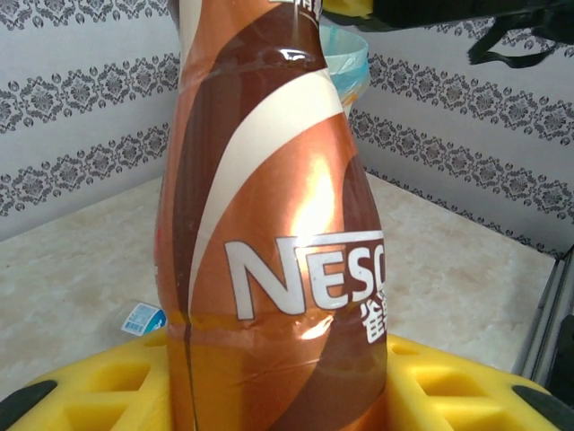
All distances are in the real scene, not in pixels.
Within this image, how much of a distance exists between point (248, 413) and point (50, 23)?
0.65 meters

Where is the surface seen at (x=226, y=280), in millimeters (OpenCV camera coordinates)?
(-10, 11, 64)

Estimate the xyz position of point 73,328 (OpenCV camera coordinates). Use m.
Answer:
(-0.277, 0.146, 0.466)

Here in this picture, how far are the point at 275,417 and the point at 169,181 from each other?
50 millimetres

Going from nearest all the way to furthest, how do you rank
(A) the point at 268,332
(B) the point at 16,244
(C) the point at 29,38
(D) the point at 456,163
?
(A) the point at 268,332
(C) the point at 29,38
(B) the point at 16,244
(D) the point at 456,163

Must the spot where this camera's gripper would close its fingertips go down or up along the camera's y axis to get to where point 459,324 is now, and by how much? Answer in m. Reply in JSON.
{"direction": "down", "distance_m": 0.119}

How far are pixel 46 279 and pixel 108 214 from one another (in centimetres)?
16.7

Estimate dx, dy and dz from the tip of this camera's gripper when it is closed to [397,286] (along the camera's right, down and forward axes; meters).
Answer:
(0.185, 0.074, 0.465)

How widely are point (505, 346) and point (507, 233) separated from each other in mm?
345

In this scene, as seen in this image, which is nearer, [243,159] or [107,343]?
[243,159]

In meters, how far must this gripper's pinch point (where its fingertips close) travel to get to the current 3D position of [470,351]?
0.48

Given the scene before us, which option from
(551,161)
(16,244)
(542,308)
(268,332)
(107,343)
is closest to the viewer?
(268,332)

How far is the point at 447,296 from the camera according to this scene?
0.55 metres

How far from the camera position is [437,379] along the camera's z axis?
0.07m

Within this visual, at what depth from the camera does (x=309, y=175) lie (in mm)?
67

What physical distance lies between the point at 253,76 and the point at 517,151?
761 mm

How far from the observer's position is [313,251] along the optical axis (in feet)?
0.21

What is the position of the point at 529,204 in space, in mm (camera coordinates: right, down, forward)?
(494, -28, 694)

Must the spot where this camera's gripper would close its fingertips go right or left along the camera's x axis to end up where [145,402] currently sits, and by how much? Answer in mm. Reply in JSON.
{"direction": "left", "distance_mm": 23}

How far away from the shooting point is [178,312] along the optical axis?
0.07m

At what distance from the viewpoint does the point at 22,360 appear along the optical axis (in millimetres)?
427

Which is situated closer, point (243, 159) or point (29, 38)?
point (243, 159)

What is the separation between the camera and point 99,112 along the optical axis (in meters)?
0.62

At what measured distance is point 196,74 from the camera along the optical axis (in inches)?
2.89

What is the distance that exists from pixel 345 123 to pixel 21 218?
2.285ft

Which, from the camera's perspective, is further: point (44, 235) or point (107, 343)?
point (44, 235)

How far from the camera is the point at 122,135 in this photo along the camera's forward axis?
0.68 metres
